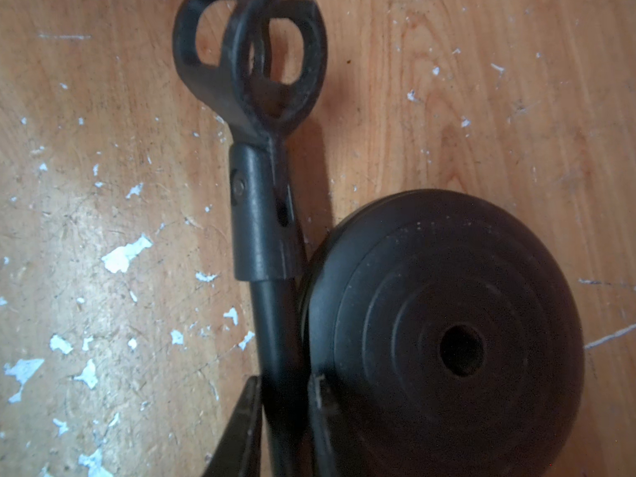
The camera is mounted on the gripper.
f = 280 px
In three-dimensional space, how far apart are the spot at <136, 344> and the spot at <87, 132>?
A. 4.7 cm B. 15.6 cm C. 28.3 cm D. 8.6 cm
D
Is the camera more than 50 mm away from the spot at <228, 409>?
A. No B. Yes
B
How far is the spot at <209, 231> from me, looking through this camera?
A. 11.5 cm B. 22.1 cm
A
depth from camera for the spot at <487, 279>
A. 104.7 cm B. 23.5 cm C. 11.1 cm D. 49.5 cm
C
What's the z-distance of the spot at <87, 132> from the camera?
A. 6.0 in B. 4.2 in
B
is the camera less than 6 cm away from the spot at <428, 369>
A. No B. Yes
A
